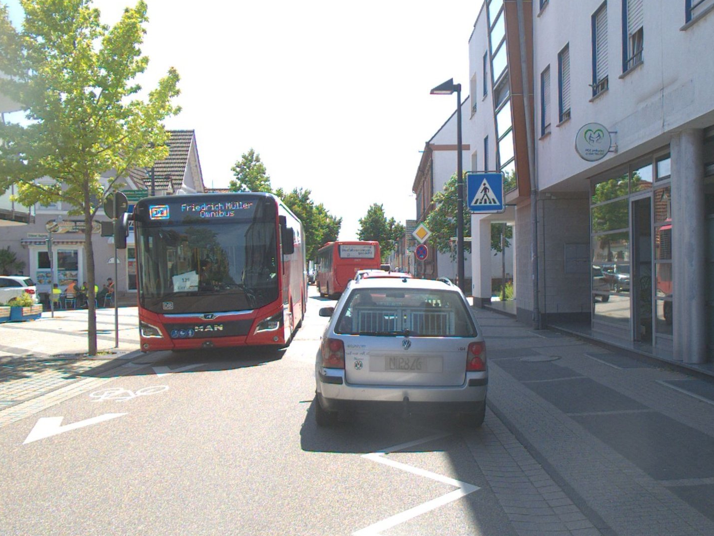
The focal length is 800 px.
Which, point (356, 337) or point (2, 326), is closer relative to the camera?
point (356, 337)

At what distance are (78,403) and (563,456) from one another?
6.50m

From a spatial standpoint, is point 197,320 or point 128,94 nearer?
point 197,320

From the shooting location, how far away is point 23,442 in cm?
788

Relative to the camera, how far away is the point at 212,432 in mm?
7934

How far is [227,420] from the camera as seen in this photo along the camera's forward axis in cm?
862

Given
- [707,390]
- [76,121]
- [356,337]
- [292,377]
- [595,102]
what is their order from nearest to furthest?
[356,337] < [707,390] < [292,377] < [595,102] < [76,121]

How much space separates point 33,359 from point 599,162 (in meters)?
11.3

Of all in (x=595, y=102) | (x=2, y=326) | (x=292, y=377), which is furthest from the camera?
(x=2, y=326)

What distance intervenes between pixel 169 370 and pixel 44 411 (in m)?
3.74

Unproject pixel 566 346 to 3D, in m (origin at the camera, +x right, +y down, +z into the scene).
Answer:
(3.98, 1.42, 15.05)

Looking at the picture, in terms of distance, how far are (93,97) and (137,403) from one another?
7.79m

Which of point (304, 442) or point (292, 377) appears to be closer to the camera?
point (304, 442)

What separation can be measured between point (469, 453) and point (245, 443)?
2.06 meters

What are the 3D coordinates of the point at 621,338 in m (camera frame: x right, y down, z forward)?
(4.82, 1.22, 14.39)

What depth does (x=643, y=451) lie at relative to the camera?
6553 millimetres

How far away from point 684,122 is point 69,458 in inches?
321

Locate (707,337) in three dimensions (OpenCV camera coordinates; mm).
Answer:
(4712, 888, 10540)

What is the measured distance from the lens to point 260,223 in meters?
14.7

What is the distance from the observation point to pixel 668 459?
6.30 m

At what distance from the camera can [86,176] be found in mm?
16352

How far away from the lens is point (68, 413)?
9498 mm

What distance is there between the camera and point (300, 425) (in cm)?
820
